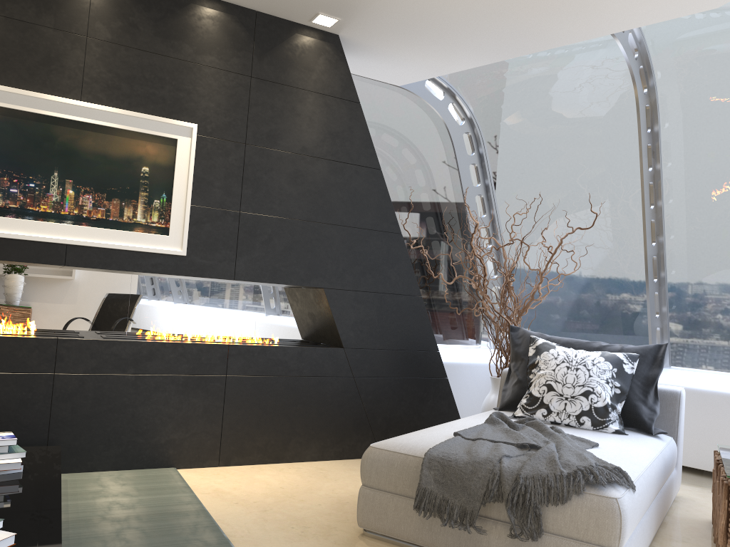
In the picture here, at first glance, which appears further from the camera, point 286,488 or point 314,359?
point 314,359

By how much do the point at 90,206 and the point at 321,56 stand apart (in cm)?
181

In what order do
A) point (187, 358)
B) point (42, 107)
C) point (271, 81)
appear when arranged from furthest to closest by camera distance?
1. point (271, 81)
2. point (187, 358)
3. point (42, 107)

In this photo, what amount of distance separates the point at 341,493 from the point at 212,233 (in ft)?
5.66

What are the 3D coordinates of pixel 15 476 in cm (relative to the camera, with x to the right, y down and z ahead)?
(-155, 90, 280)

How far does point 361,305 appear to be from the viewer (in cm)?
440

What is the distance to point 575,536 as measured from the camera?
2.42m

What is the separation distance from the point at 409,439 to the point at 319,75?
2.53 meters

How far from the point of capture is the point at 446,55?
4.56 meters

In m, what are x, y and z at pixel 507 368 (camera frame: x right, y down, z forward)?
(1.03, 0.69, 4.56)

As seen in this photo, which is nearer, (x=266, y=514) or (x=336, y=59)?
(x=266, y=514)

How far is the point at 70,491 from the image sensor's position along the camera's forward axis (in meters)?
3.21

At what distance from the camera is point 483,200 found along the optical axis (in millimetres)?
6065

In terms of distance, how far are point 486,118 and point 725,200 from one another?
2137mm

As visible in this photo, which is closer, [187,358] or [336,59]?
[187,358]

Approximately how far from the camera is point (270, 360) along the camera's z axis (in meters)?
4.08

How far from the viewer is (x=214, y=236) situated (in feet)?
12.8

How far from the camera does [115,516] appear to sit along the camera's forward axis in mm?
2903

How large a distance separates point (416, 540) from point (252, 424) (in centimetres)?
158

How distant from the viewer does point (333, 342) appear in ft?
14.6

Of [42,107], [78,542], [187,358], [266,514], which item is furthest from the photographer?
[187,358]

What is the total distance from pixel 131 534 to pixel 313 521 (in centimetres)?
84

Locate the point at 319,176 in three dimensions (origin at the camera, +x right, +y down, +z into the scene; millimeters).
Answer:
(-309, -655, 4255)
